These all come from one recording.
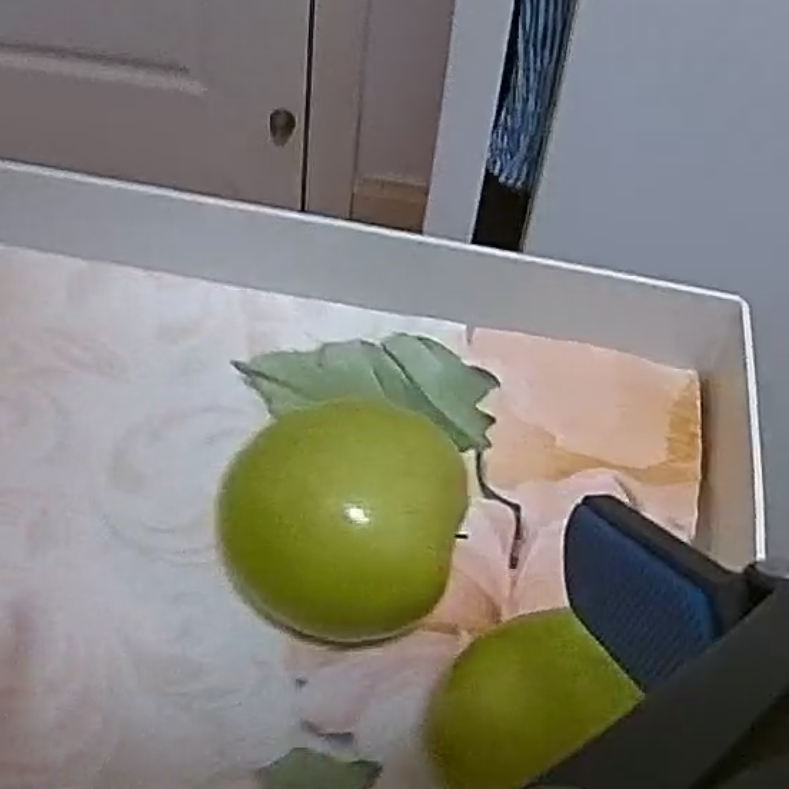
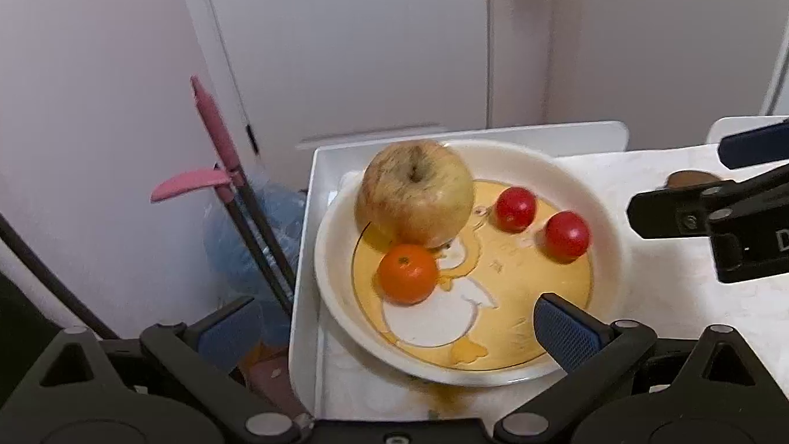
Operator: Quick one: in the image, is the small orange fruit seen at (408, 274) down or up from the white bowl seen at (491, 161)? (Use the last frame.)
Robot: Down
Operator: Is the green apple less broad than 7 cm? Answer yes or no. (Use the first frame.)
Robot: Yes
